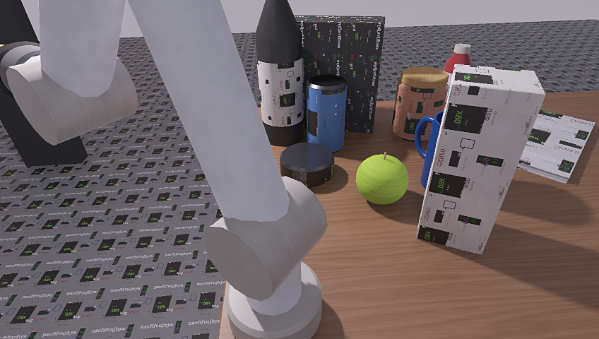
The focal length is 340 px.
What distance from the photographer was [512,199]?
18.68 inches

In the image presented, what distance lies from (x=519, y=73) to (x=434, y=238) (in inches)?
7.86

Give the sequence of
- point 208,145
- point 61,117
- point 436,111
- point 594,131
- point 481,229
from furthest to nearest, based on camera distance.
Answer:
point 594,131 > point 436,111 > point 481,229 > point 61,117 > point 208,145

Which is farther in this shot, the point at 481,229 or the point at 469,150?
the point at 481,229

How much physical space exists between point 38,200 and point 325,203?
1767 mm

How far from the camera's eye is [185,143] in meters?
2.10

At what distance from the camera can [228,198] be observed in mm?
238

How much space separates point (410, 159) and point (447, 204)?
0.667 ft

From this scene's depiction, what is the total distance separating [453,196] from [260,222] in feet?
0.76

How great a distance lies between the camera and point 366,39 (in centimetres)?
55.6

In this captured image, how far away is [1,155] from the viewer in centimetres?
202.2

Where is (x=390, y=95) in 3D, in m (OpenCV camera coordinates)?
(0.721, -0.586, 2.678)

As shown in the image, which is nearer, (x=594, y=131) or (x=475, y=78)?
(x=475, y=78)

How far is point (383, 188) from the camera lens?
43.3cm

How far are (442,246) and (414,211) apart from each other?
65mm

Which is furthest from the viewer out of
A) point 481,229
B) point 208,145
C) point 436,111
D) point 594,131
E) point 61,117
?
point 594,131

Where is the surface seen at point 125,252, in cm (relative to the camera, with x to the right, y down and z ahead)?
(-69.9, 33.3, 135.4)

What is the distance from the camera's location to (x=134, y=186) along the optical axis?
5.684 feet

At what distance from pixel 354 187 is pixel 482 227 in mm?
184

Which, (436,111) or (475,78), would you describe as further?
(436,111)

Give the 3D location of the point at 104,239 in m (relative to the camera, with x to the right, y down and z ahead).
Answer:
(-0.817, 0.295, 1.416)

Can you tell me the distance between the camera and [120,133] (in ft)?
7.34

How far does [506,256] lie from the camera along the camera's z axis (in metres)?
0.39
